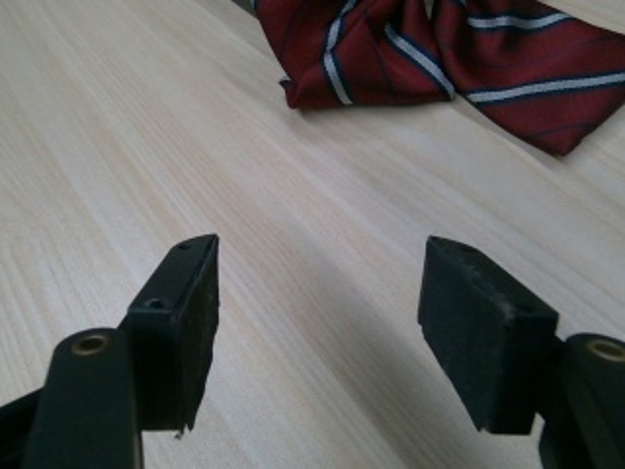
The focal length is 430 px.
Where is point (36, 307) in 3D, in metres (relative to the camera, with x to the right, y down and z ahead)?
(-0.117, 0.031, 0.169)

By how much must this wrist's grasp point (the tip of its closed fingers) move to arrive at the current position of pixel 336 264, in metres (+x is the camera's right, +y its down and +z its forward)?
(0.009, 0.003, 0.047)

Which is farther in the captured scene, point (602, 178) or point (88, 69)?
point (88, 69)

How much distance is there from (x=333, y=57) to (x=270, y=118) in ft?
0.127

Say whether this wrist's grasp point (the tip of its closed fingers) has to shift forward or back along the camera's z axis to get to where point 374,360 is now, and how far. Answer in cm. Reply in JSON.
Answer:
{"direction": "forward", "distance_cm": 3.2}

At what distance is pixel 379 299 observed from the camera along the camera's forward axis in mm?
152

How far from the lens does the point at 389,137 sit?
17.7cm

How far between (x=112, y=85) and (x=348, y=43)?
4.96 inches

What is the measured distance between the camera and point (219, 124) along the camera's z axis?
0.629ft

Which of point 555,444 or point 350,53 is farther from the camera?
point 350,53

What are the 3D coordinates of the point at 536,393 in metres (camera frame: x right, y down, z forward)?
(0.037, 0.027, 0.074)

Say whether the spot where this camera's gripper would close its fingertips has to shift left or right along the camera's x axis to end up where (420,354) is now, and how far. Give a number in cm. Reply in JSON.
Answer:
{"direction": "right", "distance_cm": 3.6}

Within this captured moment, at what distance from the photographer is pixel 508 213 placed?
0.519 feet

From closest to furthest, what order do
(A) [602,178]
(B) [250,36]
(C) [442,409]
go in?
(C) [442,409] → (A) [602,178] → (B) [250,36]

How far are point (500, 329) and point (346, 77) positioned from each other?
0.124 m

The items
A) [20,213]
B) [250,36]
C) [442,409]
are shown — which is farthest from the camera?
[250,36]

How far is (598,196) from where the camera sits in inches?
6.16

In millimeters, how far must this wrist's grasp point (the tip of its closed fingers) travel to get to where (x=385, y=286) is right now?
50

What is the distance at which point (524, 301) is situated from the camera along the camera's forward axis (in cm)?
7.3

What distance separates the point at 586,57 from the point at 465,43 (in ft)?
0.143

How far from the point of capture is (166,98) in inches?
7.97

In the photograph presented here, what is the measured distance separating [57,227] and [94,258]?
27mm

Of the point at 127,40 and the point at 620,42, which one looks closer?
the point at 620,42

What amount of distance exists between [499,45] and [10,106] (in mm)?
244

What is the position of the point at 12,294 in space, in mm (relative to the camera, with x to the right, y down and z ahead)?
(-130, 26, 173)

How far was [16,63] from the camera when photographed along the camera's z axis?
9.02 inches

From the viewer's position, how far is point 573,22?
0.181 meters
